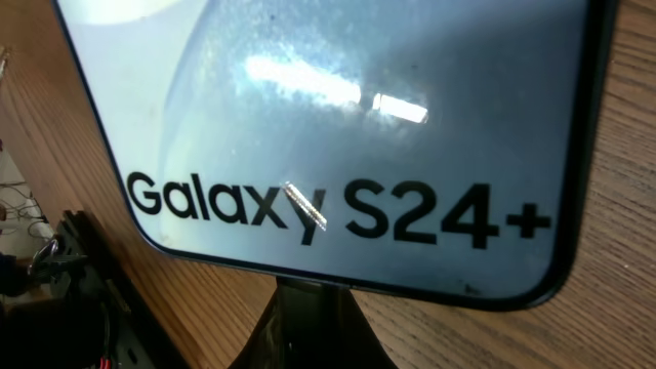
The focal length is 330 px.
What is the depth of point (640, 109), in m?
0.157
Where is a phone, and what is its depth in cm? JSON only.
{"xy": [350, 138], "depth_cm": 4.7}
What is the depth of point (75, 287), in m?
0.328
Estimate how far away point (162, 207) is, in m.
0.062
